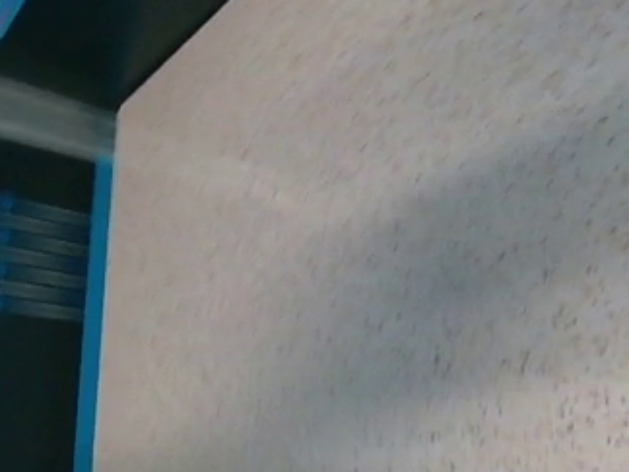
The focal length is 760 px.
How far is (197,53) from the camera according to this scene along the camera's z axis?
0.711 meters

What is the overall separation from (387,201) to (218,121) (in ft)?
0.805

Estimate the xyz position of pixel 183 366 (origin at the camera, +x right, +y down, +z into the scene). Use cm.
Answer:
(-10.6, 10.5, 60.7)

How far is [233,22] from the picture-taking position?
660 millimetres

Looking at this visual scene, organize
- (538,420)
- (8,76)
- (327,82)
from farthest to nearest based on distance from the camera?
(8,76) → (327,82) → (538,420)

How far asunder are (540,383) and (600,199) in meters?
0.085

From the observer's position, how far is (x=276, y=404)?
492mm

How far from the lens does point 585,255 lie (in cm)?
33.2

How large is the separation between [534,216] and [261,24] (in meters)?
0.338

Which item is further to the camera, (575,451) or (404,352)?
(404,352)

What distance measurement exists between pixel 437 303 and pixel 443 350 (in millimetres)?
26

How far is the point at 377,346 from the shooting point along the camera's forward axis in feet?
1.396

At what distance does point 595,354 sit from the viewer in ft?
1.036

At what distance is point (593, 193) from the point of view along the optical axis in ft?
1.101

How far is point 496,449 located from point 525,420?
0.021 meters

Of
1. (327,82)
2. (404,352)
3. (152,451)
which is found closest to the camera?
(404,352)

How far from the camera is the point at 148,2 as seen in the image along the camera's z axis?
693 mm

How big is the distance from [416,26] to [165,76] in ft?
1.186

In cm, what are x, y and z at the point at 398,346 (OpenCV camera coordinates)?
(4.6, 6.1, 41.2)

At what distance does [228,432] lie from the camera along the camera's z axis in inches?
21.03

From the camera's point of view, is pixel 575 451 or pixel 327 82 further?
pixel 327 82

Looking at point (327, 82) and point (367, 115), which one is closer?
point (367, 115)

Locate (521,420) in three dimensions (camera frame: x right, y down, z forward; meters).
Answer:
(0.093, 0.083, 0.337)
